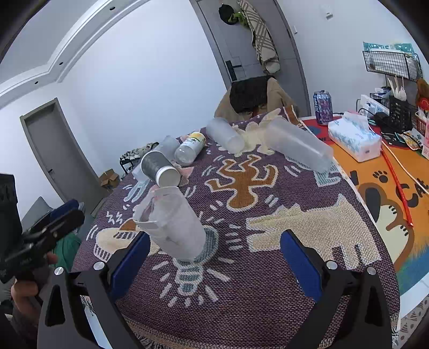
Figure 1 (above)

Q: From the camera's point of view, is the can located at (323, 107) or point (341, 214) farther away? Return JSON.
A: {"answer": "can located at (323, 107)"}
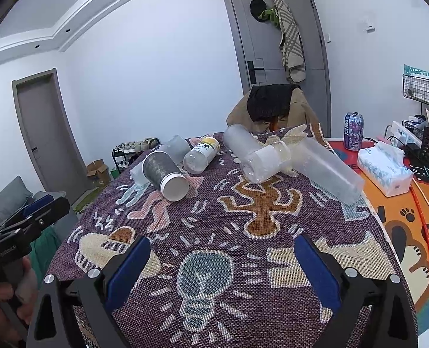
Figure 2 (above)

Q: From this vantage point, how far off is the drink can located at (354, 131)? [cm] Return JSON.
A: {"answer_cm": 41.0}
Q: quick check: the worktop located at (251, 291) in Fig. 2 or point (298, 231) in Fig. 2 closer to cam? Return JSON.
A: {"answer": "worktop located at (251, 291) in Fig. 2"}
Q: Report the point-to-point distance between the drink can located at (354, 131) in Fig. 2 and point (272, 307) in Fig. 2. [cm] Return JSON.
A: {"answer_cm": 51.0}
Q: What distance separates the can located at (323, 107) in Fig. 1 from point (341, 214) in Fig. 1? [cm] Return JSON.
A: {"answer_cm": 39.1}
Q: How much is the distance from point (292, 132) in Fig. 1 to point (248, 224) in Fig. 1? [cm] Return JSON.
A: {"answer_cm": 22.0}
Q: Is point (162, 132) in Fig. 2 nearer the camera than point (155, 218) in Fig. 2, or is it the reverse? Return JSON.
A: {"answer": "point (155, 218) in Fig. 2"}
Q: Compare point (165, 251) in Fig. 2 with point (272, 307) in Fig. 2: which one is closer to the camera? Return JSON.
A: {"answer": "point (272, 307) in Fig. 2"}
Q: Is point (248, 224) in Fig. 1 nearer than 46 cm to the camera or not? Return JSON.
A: {"answer": true}
